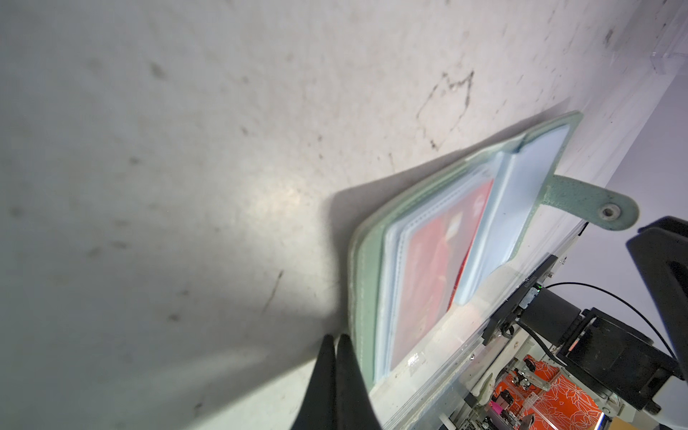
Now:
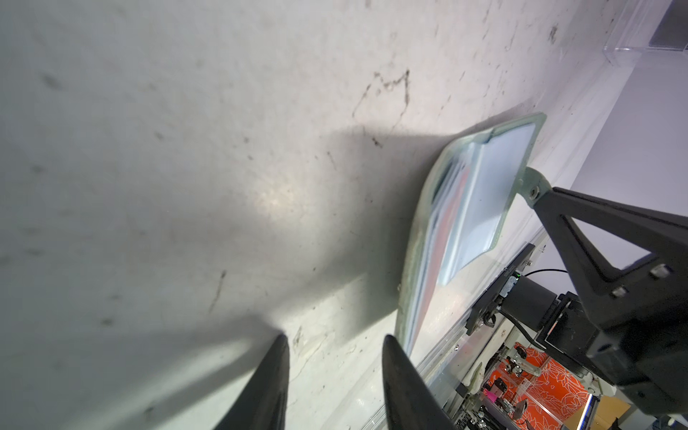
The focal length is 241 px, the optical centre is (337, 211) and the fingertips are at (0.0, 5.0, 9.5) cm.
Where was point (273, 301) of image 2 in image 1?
[320, 303]
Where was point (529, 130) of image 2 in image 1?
[562, 133]
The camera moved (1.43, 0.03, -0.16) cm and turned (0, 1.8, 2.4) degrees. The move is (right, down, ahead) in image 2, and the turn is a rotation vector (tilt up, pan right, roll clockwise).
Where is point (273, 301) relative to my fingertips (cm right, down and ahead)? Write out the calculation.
Match in image 1: (320, 303)
Lens distortion: small
Without the rotation = (320, 303) rotated by (0, -1.8, -2.4) degrees = (316, 304)
Disparity in x = 316 - 273 = 43 px
Pixels from centre = 316 - 337 = -21 px
Depth = (focal length × move right - pixels from centre × move ahead) / disparity = (241 × 1.43 - (-21) × (-0.16)) / 43 = (344.63 - 3.36) / 43 = 341.27 / 43 = 7.9 cm
Right of the camera ≈ -2.1 cm
Down from the camera ≈ 2.8 cm
From the fingertips = (right, down, depth) - fingertips = (-2.1, 2.8, 7.9) - (0.0, 5.0, 9.5) = (-2.1, -2.2, -1.6) cm
Is that point where the fingertips would close? no
